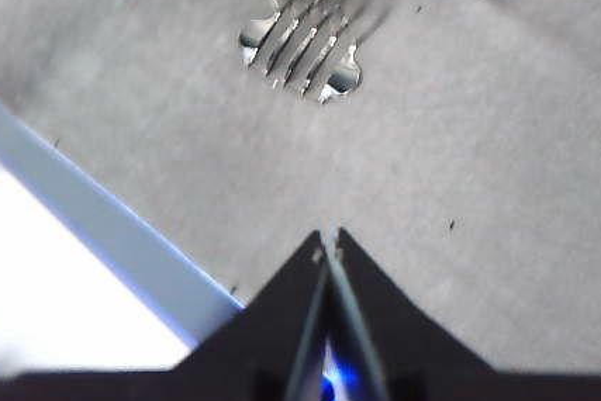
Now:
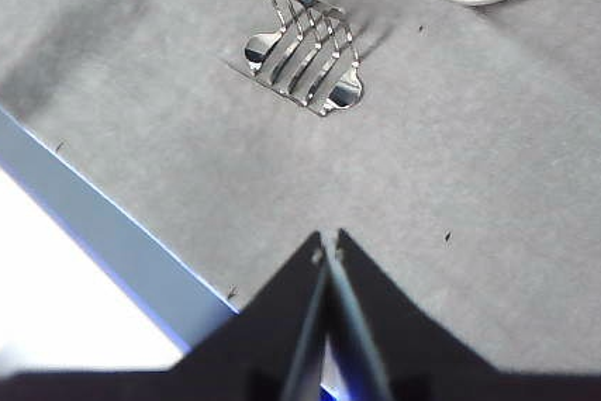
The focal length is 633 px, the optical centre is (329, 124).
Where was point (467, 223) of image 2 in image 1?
[472, 210]
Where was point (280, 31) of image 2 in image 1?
[275, 16]
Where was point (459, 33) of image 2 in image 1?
[459, 12]
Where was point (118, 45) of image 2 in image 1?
[112, 37]
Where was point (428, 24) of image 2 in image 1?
[426, 4]
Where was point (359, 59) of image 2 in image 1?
[357, 43]
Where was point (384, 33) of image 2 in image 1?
[382, 14]
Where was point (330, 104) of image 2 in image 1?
[328, 91]
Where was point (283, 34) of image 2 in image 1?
[278, 19]
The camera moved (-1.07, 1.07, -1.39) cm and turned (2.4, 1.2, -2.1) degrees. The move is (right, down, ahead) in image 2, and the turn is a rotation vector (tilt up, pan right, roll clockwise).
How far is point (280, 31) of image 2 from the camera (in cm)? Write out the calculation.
Same point in image 1: (275, 16)
Lens distortion: small
Without the rotation = (275, 16) rotated by (-2.4, -1.2, 2.1) degrees = (266, 41)
Shift in x = 266 - 280 = -14 px
Pixels from centre = 266 - 329 = -63 px
Depth = (focal length * move right - pixels from centre * move ahead) / shift = (633 * (-1.07) - (-63) * (-1.39)) / (-14) = (-677.31 - 87.57) / (-14) = -764.88 / (-14) = 54.6 cm
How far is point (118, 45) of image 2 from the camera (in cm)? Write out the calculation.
Same point in image 1: (112, 37)
Lens distortion: small
Without the rotation = (112, 37) rotated by (-2.4, -1.2, 2.1) degrees = (101, 55)
Shift in x = 101 - 118 = -17 px
Pixels from centre = 101 - 329 = -228 px
Depth = (focal length * move right - pixels from centre * move ahead) / shift = (633 * (-1.07) - (-228) * (-1.39)) / (-17) = (-677.31 - 316.92) / (-17) = -994.23 / (-17) = 58.5 cm
